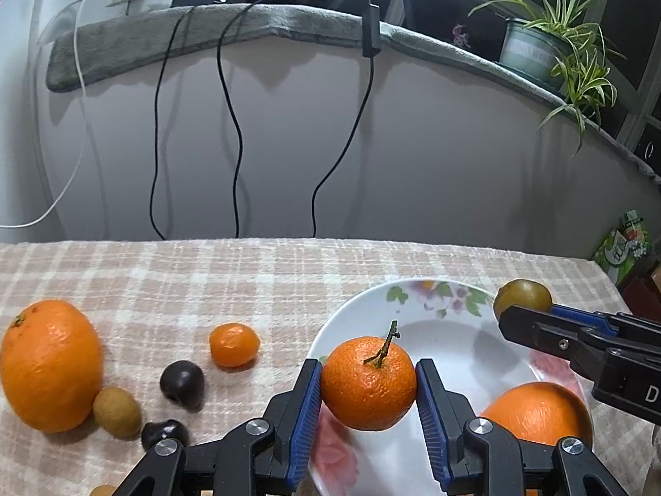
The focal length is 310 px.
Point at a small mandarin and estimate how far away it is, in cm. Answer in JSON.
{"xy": [234, 345], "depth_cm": 15.2}
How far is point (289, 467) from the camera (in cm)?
6.8
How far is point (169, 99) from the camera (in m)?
0.26
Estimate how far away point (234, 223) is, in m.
0.42
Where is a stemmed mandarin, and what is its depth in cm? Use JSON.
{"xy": [369, 382], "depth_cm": 10.3}
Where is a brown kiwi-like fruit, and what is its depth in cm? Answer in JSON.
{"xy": [117, 412], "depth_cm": 10.4}
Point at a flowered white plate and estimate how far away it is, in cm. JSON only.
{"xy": [456, 336], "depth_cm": 19.9}
